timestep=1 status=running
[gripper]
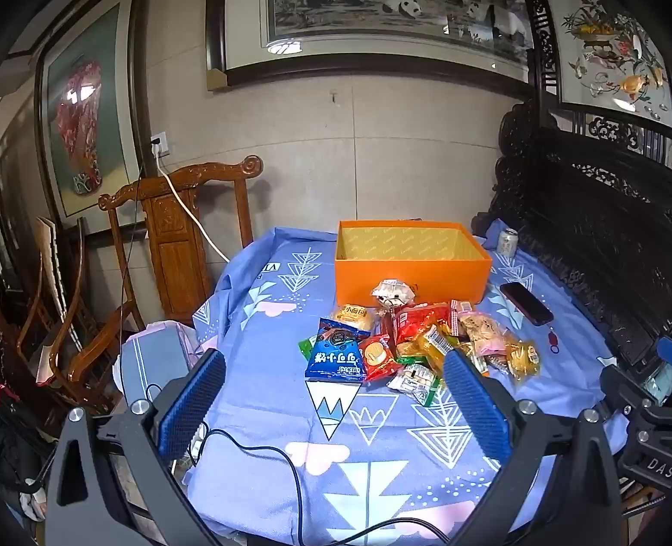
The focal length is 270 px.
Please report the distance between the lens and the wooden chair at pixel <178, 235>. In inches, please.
28.5

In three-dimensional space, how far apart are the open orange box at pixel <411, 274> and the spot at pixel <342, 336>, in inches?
7.7

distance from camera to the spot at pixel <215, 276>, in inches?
38.8

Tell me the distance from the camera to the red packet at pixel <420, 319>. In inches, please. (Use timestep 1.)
16.8

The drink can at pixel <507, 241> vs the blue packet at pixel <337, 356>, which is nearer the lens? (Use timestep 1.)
blue packet

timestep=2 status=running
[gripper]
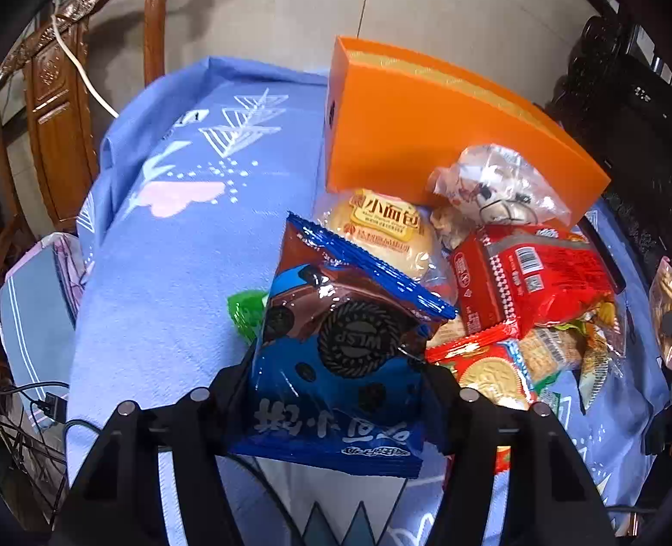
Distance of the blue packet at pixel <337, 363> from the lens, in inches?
3.5

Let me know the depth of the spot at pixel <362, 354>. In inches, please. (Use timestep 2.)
3.5

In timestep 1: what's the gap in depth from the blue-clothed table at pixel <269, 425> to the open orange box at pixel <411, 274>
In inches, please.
7.0

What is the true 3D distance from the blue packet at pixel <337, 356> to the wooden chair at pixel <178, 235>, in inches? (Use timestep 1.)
25.2

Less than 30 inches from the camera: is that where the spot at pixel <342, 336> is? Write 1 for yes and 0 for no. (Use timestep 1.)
1

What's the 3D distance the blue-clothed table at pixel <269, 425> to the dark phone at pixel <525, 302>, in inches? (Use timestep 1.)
24.3

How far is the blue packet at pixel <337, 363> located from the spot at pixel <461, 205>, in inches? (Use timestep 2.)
5.4

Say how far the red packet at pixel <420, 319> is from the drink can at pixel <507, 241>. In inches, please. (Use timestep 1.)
19.7

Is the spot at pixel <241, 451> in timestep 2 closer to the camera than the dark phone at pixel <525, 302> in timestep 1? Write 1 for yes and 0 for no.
1

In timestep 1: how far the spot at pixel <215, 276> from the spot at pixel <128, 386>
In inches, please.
22.0

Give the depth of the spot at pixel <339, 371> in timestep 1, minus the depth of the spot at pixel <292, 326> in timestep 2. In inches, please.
12.0

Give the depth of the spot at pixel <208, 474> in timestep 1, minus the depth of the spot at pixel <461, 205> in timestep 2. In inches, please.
3.7

